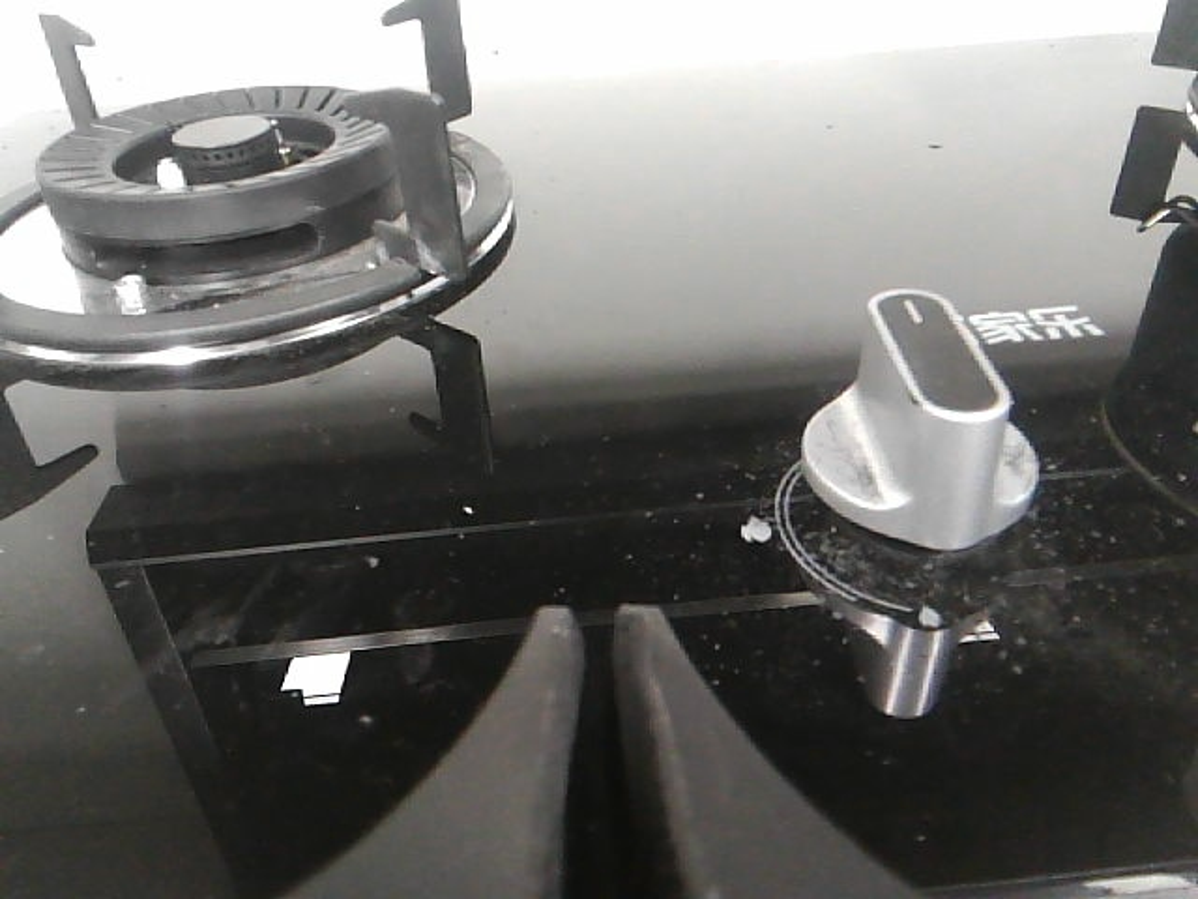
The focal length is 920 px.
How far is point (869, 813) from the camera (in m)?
0.13
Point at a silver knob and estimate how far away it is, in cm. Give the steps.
Position in the image: (912, 454)
Opposite edges: (883, 534), (978, 344)
Size in the image = sqrt((978 - 883)^2 + (534 - 344)^2) = 212 px
Actual size ≈ 3.7 cm
Depth = focal length * actual size / size in the image = 920 * 3.7 / 212 = 16.1 cm
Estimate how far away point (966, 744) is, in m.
0.14
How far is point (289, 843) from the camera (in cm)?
13.3
